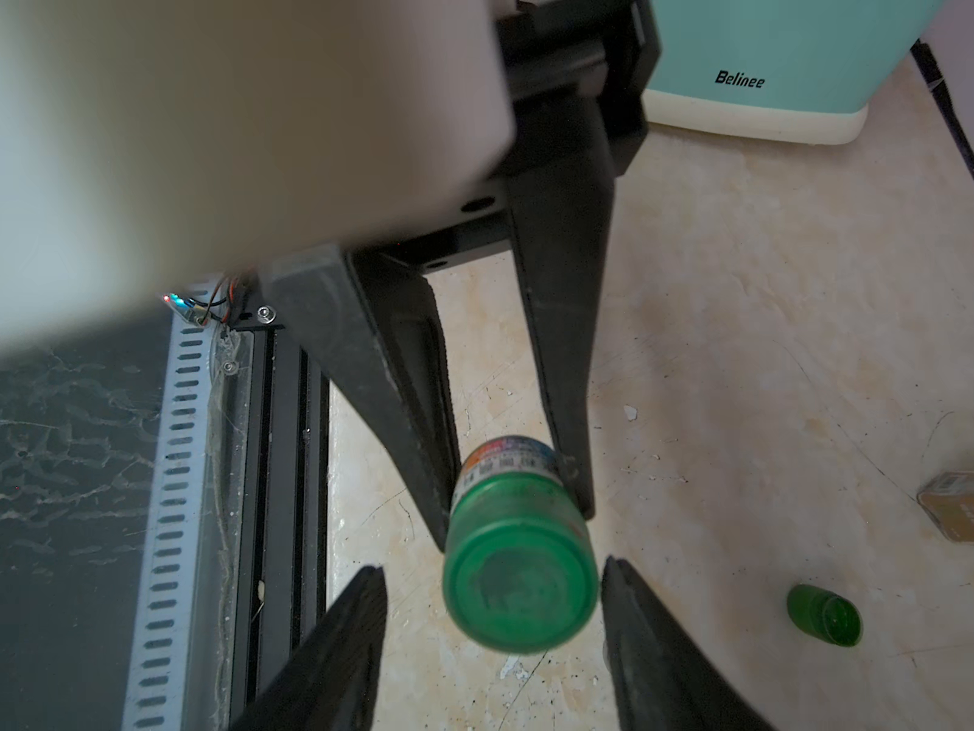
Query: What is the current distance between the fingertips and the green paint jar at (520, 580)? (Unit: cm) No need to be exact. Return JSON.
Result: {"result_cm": 1}
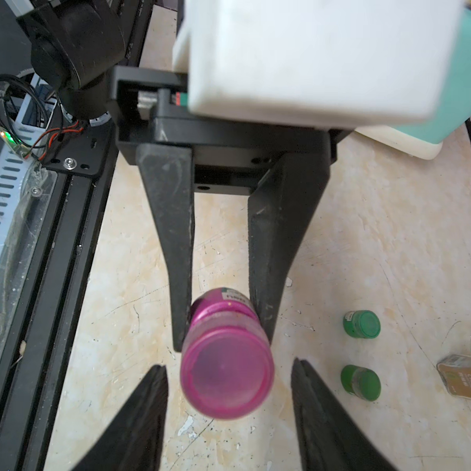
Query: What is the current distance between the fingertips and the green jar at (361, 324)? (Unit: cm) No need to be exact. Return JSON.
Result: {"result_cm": 31}
